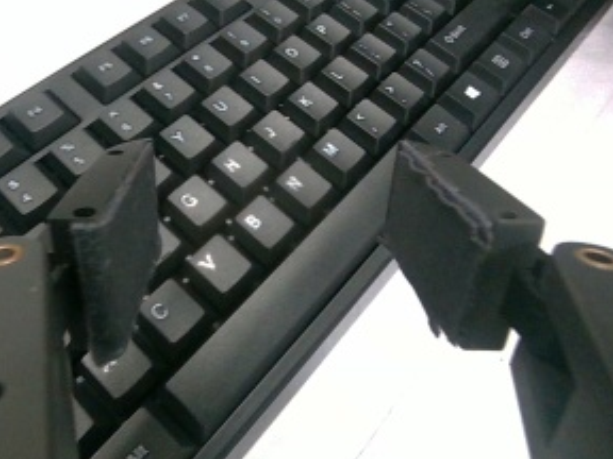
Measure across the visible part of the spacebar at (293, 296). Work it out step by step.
Physical span ≈ 1.6 cm
Endpoints: (272, 276), (314, 315)
Span in the image = sqrt((314 - 272)^2 + (315 - 276)^2) = 57 px
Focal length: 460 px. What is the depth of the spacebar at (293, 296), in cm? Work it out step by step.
Depth = focal length * physical span / span in the image = 460 * 1.6 / 57 = 12.9 cm
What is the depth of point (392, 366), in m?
0.139
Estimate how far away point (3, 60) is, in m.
0.191
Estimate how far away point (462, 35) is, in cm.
18.7
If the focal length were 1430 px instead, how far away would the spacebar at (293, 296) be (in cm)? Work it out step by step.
Depth = focal length * physical span / span in the image = 1430 * 1.6 / 57 = 40.1 cm
